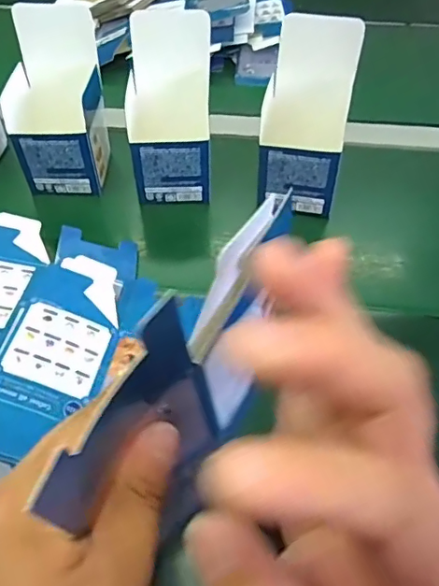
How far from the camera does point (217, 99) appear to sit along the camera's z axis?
74.8cm

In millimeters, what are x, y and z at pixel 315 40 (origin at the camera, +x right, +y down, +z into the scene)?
(94, -247, 490)

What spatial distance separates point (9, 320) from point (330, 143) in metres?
0.34

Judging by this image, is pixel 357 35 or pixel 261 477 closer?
pixel 261 477

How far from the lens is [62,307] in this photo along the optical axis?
1.485ft

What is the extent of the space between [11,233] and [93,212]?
16.0 centimetres

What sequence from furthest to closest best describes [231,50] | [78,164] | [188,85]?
[231,50]
[78,164]
[188,85]

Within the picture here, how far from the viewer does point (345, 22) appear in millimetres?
477

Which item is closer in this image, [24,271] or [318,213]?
[24,271]

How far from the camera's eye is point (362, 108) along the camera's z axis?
87.7cm

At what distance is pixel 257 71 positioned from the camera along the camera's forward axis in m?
0.72

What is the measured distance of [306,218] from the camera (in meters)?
0.58

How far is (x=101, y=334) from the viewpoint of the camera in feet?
1.49

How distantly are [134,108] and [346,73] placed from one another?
8.36 inches

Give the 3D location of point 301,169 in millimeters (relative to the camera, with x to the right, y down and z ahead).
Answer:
(84, -127, 527)

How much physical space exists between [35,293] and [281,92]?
31.3 cm

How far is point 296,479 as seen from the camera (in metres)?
0.12

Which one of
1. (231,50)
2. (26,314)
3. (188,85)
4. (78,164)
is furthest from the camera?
(231,50)

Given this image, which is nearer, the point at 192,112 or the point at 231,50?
the point at 192,112

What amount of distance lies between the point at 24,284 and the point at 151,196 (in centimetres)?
17.7

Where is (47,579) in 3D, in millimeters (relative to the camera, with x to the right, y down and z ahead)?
(-60, 99, 192)

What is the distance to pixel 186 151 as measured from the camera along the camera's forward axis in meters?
0.53
